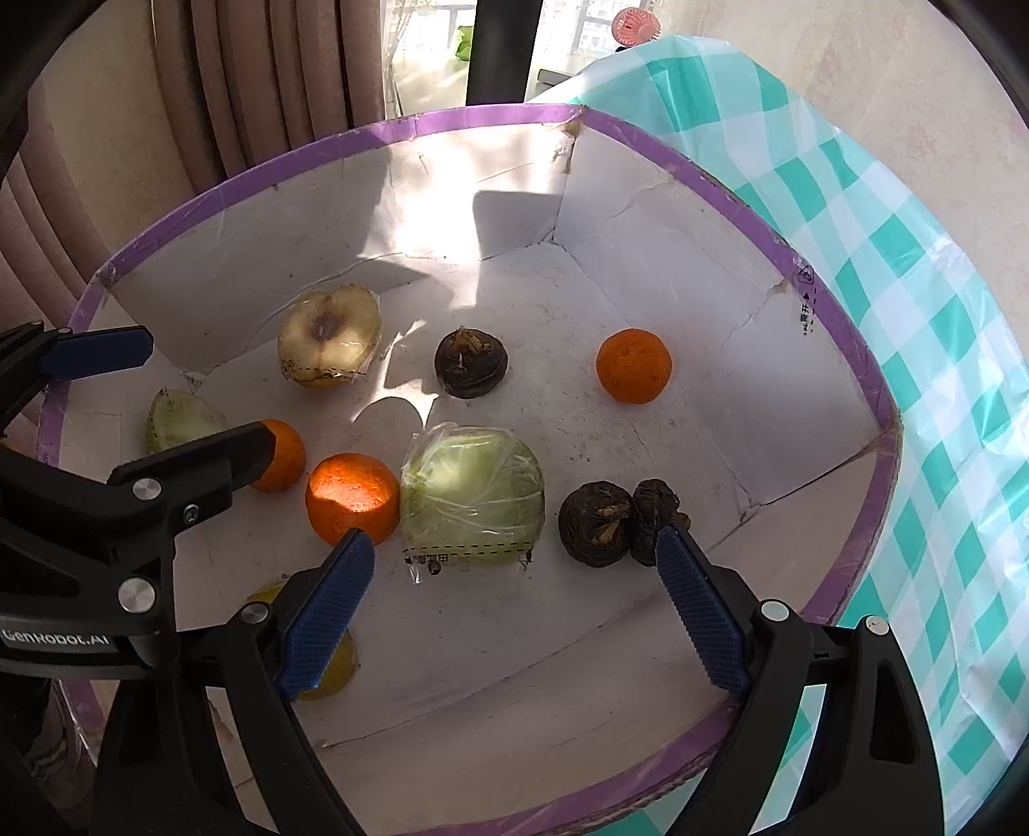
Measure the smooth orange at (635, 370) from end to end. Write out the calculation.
Actual span ≈ 4.2 cm
Edges: (617, 333), (651, 400)
Span in the image = √((651 - 617)² + (400 - 333)²) = 75 px
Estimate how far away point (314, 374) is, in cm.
18.7
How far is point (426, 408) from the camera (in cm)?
21.7
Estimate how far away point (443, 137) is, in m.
0.175
